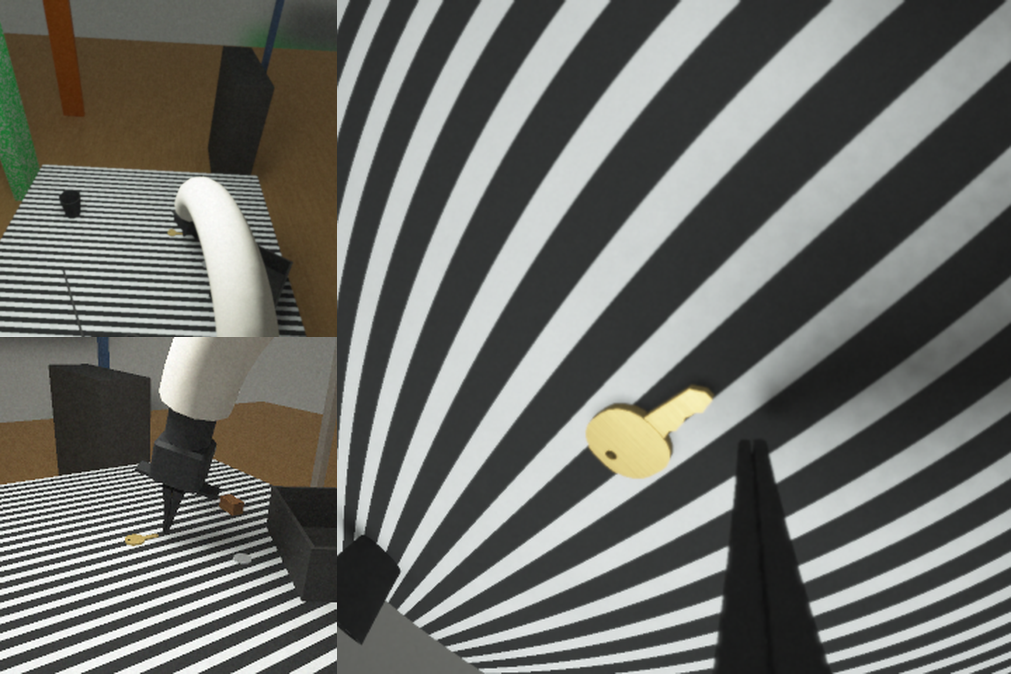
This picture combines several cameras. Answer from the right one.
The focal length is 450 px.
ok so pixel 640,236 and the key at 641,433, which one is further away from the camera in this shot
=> The key at 641,433
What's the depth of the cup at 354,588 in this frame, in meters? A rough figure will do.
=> 0.25 meters
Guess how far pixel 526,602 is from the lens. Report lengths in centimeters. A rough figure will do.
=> 23 centimeters
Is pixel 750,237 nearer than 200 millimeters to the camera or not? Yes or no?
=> Yes
